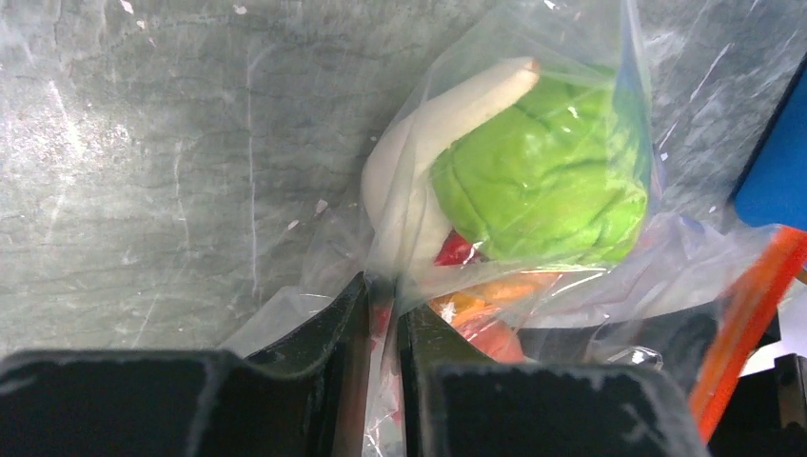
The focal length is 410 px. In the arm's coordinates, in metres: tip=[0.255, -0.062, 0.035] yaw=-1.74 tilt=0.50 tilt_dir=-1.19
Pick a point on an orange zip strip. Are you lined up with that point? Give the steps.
Orange zip strip: at (721, 373)
Spot straight below the gripper: (354, 228)
Error right in the picture ≈ 0.123 m
Error up in the picture ≈ -0.045 m
Picture right, in the arm's axes = (cos(yaw), sin(yaw)) = (cos(-1.74), sin(-1.74)) = (-0.168, -0.986)
Picture up, in the arm's axes = (-sin(yaw), cos(yaw)) = (0.986, -0.168)
Move = error right × picture right + error up × picture up = 0.123 × (-0.168, -0.986) + (-0.045) × (0.986, -0.168) = (-0.065, -0.114) m
Target = tip + move = (0.255, -0.062) + (-0.065, -0.114) = (0.190, -0.176) m
Length of the move = √((-0.065)² + (-0.114)²) = 0.131 m
Lined up (within 0.02 m)? 0.131 ≥ 0.02, so no
